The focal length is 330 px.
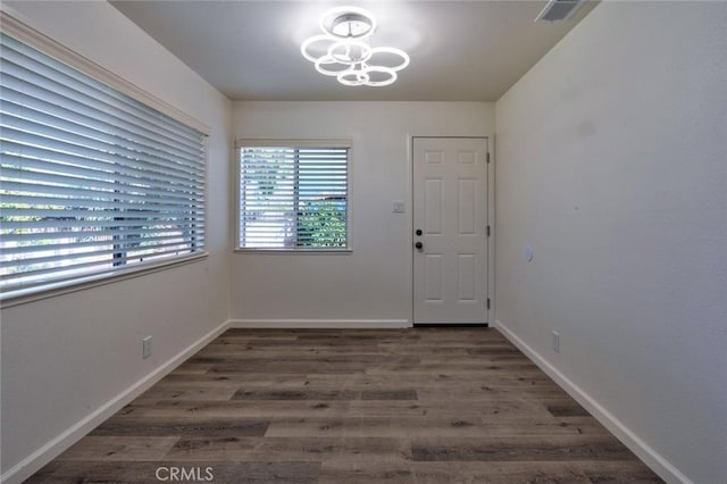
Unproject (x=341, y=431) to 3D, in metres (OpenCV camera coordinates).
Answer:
(-0.12, 1.03, 1.77)

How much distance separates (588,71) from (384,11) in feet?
4.21

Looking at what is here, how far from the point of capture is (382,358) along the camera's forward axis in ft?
8.91

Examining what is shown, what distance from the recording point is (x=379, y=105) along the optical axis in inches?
134

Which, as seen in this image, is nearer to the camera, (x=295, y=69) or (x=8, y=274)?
(x=8, y=274)

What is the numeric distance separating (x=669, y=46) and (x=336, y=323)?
3.14 metres

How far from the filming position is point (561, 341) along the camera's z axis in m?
2.28

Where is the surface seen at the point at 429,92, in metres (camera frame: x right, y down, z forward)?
(0.64, -1.45, 3.15)

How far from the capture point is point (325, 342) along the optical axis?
3.07 m

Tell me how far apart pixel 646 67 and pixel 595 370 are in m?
1.63

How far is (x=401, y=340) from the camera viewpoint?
3145mm

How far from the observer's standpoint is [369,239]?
11.4 ft

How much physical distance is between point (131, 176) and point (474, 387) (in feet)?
8.64

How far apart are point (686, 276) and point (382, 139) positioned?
2665mm

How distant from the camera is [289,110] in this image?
340cm

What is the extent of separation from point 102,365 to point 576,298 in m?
2.89

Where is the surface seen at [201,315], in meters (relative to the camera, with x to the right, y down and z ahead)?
(-1.45, 0.66, 2.92)

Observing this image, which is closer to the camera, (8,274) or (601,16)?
(8,274)

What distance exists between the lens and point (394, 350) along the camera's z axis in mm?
2889

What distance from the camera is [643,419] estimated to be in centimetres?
158

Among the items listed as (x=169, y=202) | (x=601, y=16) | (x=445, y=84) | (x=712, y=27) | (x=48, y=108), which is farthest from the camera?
(x=445, y=84)

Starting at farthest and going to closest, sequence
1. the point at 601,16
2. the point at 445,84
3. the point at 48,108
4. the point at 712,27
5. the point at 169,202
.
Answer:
the point at 445,84 > the point at 169,202 > the point at 601,16 > the point at 48,108 > the point at 712,27

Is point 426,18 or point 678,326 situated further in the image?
point 426,18
